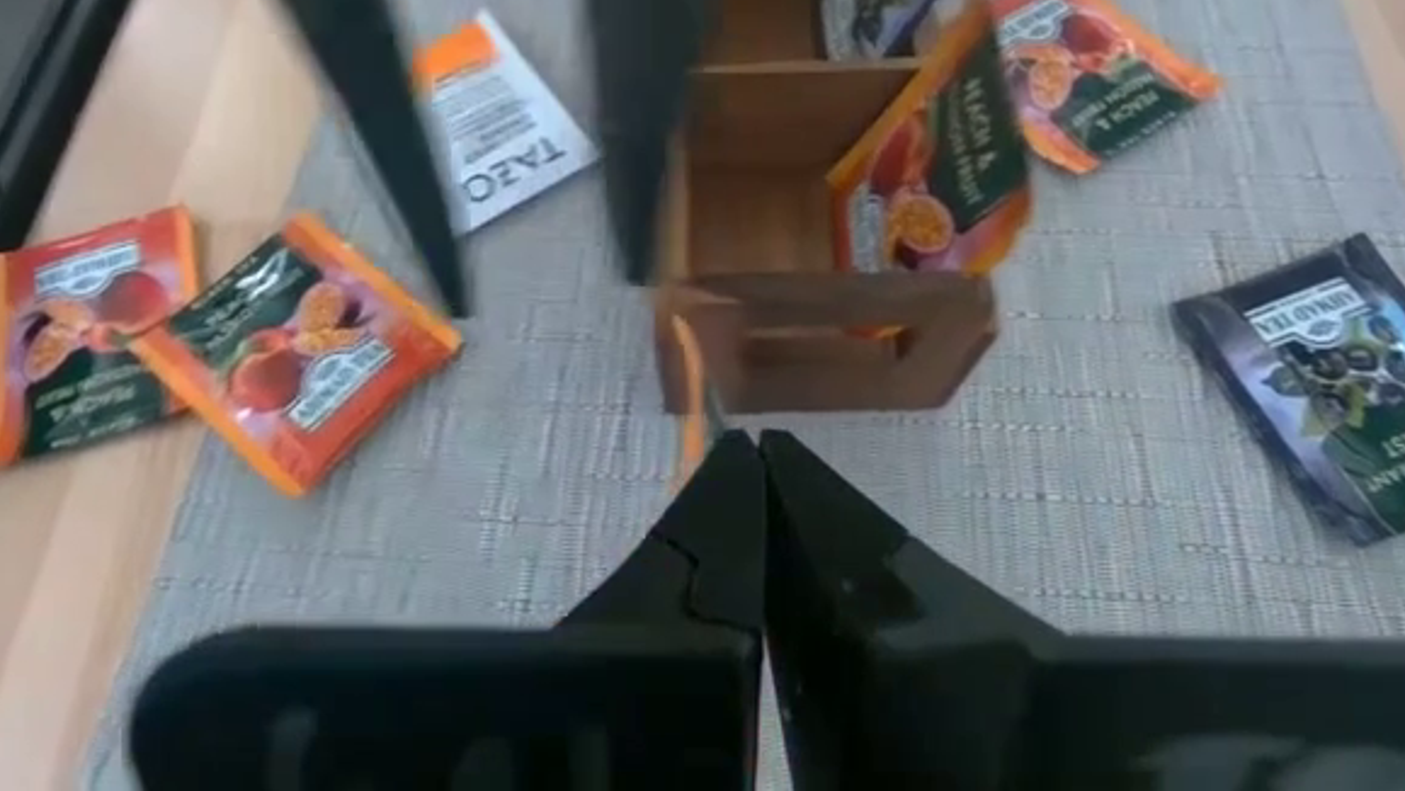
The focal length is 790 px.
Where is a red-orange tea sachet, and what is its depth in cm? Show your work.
Pixel: (292, 353)
Edge pixels: (211, 426), (377, 270)
Size in the image = sqrt((377 - 211)^2 + (426 - 270)^2) = 228 px
Physical size ≈ 6.4 cm
Distance from the camera = focal length * physical size / size in the image = 790 * 6.4 / 228 = 22.2 cm
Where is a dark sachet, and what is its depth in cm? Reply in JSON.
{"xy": [1318, 338], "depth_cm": 21.8}
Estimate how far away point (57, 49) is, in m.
0.29
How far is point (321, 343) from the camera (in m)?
0.23
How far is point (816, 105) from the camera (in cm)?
22.1
